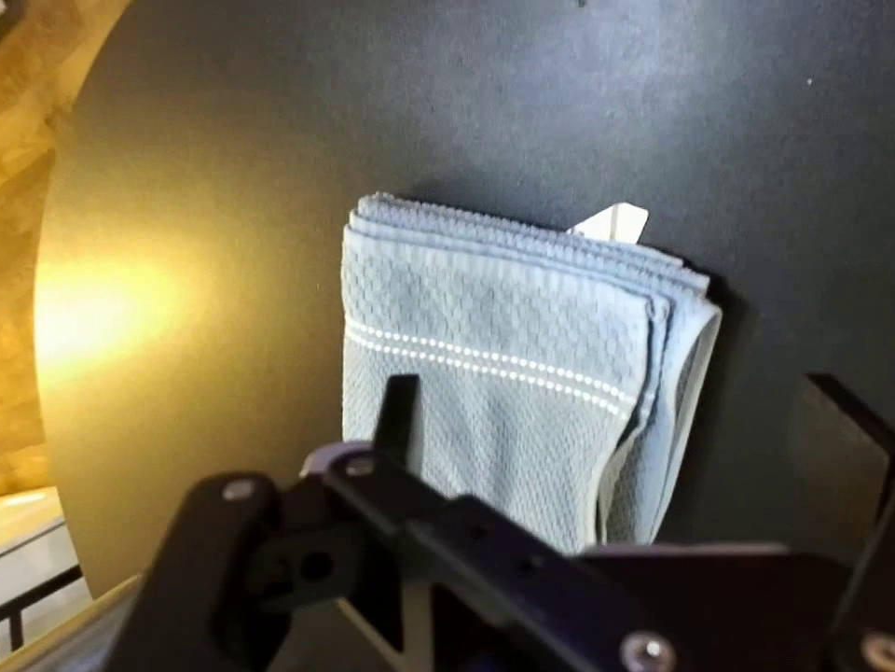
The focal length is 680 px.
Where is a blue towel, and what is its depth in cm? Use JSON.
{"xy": [548, 325], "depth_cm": 36.3}
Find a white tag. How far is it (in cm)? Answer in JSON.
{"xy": [618, 222], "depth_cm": 35.8}
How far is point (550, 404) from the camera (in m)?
0.377
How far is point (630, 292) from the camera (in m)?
0.329
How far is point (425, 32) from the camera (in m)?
0.381
